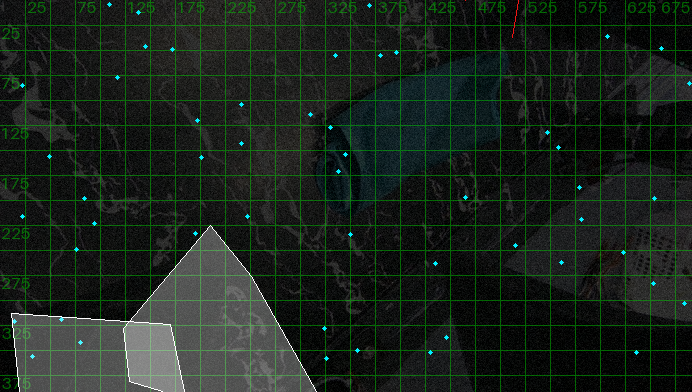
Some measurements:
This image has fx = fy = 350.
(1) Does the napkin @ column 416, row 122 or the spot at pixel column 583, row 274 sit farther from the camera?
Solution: the spot at pixel column 583, row 274
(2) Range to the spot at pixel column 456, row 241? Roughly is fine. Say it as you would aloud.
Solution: fifty centimetres
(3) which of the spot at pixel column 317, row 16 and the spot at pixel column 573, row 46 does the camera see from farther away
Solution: the spot at pixel column 573, row 46
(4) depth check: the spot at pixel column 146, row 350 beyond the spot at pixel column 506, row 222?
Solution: no
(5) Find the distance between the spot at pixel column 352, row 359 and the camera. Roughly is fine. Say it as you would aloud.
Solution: forty-seven centimetres
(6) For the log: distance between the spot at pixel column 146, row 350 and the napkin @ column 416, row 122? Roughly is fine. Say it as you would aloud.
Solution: thirty-five centimetres
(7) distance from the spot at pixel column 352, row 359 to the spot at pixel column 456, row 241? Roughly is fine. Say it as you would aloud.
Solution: twenty-two centimetres
